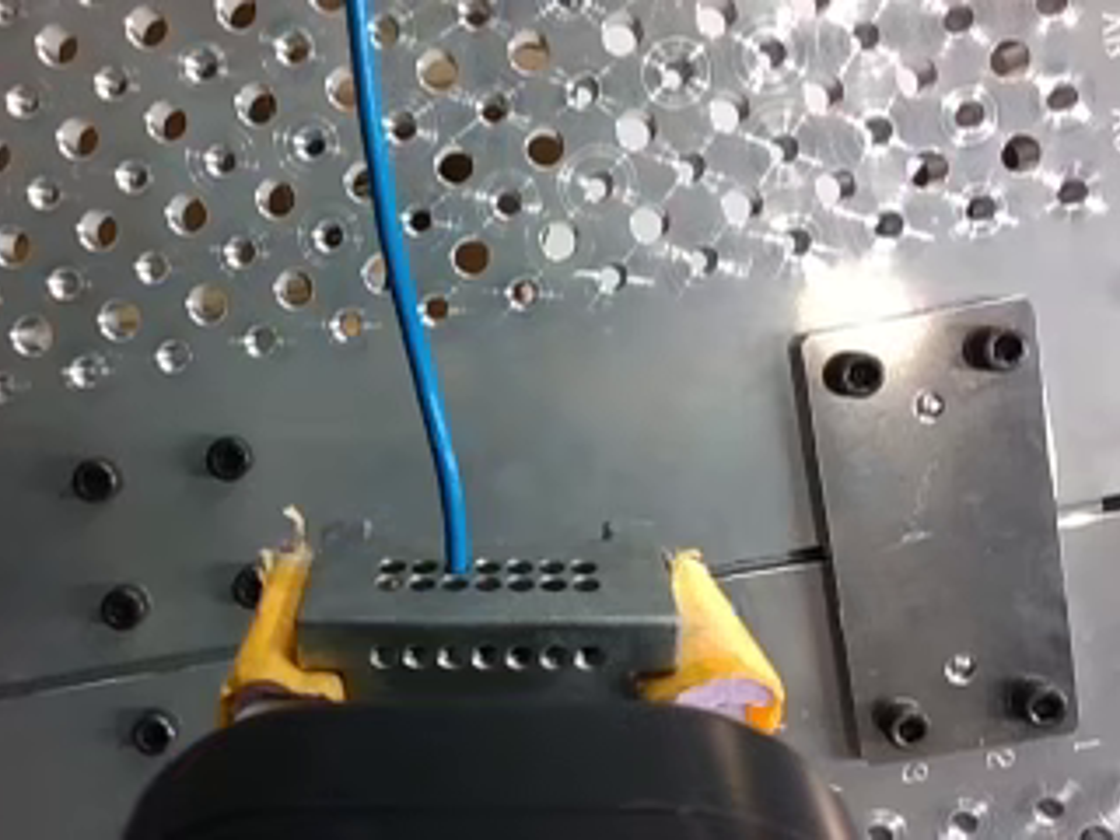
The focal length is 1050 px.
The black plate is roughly 0.051 m across.
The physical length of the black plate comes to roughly 0.100 m.
